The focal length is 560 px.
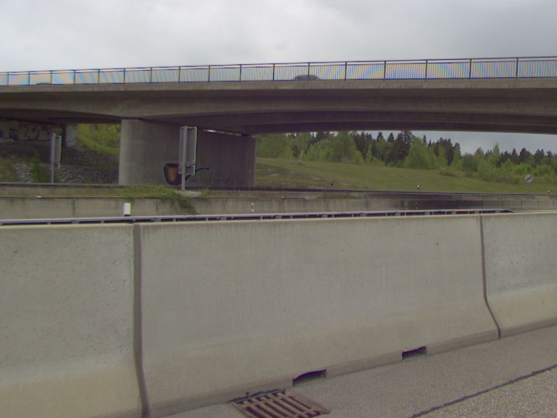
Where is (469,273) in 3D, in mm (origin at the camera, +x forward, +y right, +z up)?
(5384, 1861, -599)

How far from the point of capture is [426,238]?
5.10m

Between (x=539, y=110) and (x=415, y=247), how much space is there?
2989 cm

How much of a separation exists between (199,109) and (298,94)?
8.27 meters

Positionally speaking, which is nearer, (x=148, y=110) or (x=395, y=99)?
(x=395, y=99)

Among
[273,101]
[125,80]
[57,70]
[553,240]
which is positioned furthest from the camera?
[57,70]

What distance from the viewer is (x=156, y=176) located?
149 ft

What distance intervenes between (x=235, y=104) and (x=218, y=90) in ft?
5.79

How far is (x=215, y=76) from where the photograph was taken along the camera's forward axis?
1509 inches

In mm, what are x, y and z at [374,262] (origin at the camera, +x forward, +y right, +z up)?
(4752, 817, -441)

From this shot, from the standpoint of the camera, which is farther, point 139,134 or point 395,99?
point 139,134

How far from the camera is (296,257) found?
4324mm

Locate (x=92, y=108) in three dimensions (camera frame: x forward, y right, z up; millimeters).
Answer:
(46086, -14976, 7818)

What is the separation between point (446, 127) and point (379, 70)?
12492mm

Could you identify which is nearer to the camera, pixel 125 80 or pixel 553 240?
pixel 553 240

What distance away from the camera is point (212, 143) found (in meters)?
48.6

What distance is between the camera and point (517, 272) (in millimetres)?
5817

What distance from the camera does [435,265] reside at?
5.16m

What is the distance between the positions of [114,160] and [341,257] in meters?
61.1

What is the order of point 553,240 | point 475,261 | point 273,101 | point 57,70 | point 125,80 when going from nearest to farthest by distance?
1. point 475,261
2. point 553,240
3. point 273,101
4. point 125,80
5. point 57,70

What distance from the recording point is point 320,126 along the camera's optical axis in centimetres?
4794

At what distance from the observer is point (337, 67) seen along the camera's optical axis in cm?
3443

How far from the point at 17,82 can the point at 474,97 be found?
36.4m
